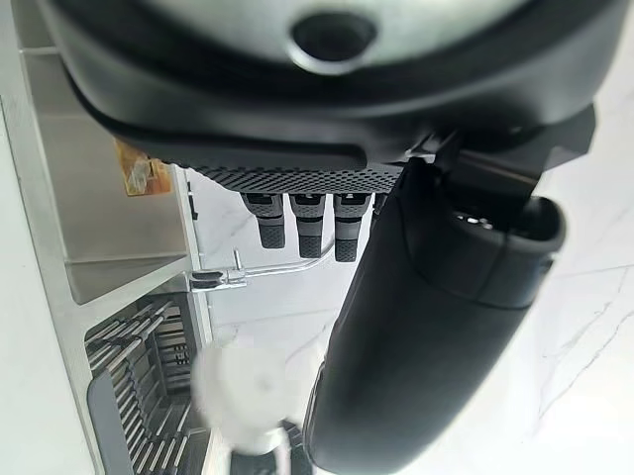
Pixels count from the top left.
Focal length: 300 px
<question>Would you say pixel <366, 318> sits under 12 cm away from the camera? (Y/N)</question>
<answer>Y</answer>
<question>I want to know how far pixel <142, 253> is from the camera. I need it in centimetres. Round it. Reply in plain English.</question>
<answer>The depth of pixel <142, 253> is 53 cm.</answer>
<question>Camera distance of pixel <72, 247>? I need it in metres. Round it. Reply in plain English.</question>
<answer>Looking through the camera, pixel <72, 247> is about 0.50 m away.</answer>
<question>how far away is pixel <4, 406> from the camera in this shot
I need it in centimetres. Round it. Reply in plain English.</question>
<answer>The range from the camera to pixel <4, 406> is 15 cm.</answer>
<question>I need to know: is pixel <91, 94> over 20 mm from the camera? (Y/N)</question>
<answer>Y</answer>
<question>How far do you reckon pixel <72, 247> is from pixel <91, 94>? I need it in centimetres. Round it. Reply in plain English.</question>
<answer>A straight line from pixel <72, 247> to pixel <91, 94> would be 59 cm long.</answer>
